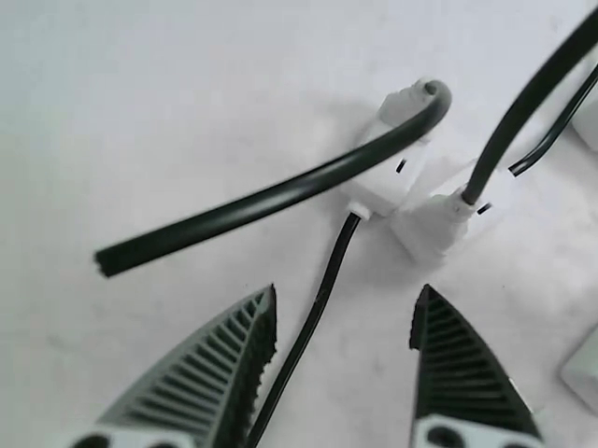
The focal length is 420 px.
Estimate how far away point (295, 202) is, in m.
0.090
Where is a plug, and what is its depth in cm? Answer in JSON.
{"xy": [434, 226], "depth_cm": 17.1}
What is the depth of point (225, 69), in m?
0.225
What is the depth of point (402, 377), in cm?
18.5
